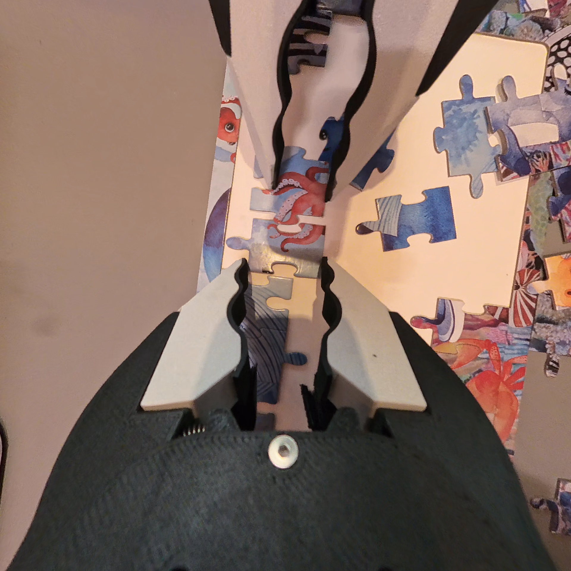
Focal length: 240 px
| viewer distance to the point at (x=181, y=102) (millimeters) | 152 |
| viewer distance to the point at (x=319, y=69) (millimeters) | 152 |
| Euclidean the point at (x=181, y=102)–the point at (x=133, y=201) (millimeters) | 70 |
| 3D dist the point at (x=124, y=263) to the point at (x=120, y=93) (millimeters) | 108 |
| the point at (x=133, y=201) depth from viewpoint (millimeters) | 153 |
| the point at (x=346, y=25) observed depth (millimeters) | 152 |
